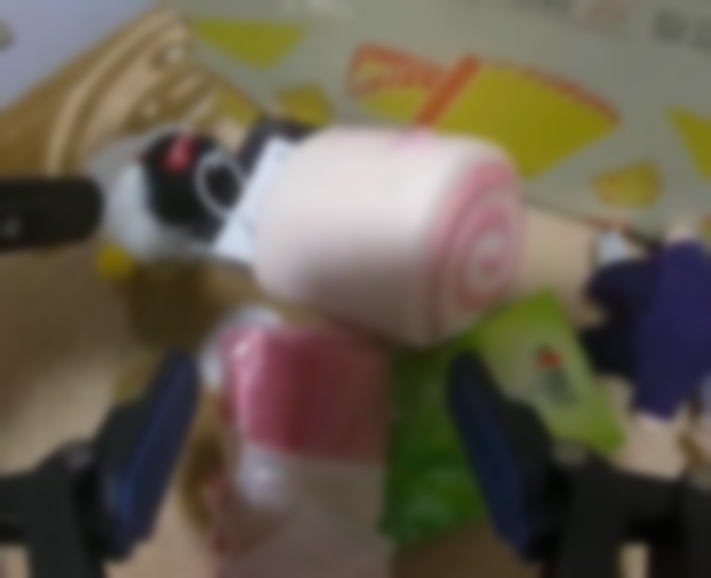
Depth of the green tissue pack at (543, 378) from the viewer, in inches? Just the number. 4.9
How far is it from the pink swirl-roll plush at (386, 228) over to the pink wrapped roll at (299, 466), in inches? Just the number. 2.2
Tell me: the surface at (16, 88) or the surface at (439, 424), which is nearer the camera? surface at (439, 424)
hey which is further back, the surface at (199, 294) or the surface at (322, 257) surface at (199, 294)
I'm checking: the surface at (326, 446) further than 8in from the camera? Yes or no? No.
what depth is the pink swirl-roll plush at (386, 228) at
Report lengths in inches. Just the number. 4.2
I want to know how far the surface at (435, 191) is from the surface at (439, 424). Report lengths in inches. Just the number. 2.4
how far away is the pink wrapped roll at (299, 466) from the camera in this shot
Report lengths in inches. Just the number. 4.1
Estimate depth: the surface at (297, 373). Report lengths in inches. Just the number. 4.2
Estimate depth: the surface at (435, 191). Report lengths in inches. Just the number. 4.1
